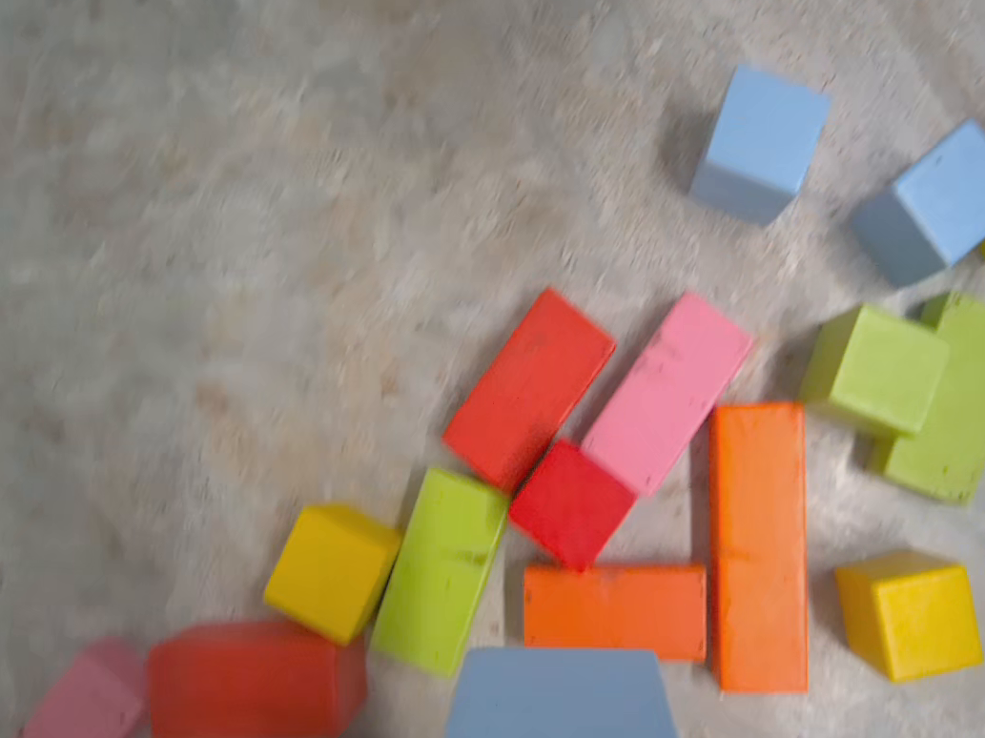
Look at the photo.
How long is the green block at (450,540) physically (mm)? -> roughly 59 millimeters
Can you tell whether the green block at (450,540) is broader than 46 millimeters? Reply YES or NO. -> NO
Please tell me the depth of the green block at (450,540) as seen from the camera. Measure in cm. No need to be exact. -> roughly 21 centimeters
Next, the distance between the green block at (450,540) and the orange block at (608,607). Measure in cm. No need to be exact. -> roughly 5 centimeters
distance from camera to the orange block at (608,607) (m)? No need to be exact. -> roughly 0.21 meters
